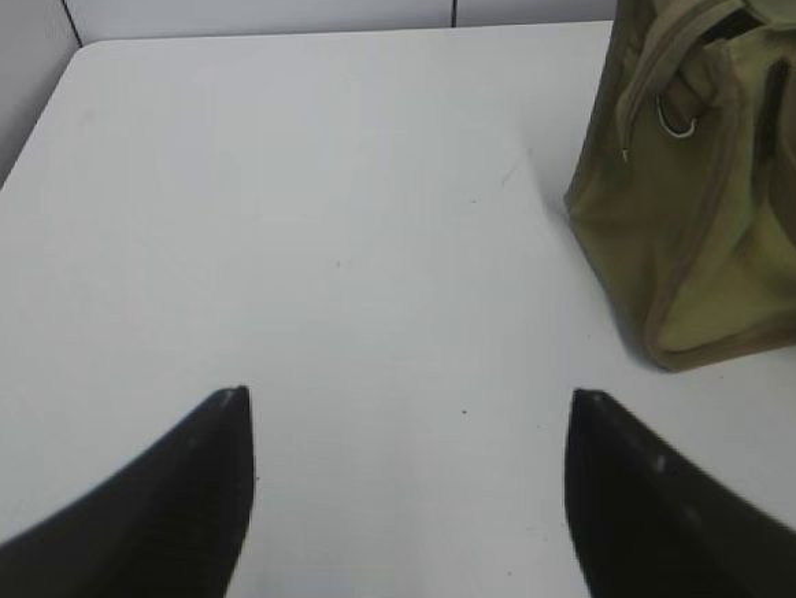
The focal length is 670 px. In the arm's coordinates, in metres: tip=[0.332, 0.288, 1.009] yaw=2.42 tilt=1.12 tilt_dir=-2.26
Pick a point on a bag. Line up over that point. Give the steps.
Bag: pixel (724, 184)
Going straight down, the gripper lands: below the image
Offset right in the image ≈ 0.151 m
Offset up in the image ≈ 0.194 m
Image right, in the arm's axes = (cos(yaw), sin(yaw)) = (cos(2.42), sin(2.42)) = (-0.751, 0.661)
Image up, in the arm's axes = (-sin(yaw), cos(yaw)) = (-0.661, -0.751)
Move = offset right × image right + offset up × image up = 0.151 × (-0.751, 0.661) + 0.194 × (-0.661, -0.751) = (-0.242, -0.046) m
Target = tip + move = (0.332, 0.288) + (-0.242, -0.046) = (0.090, 0.242) m
Distance to move = √((-0.242)² + (-0.046)²) = 0.246 m
Lined up already (within 0.02 m)? 0.246 ≥ 0.02, so no
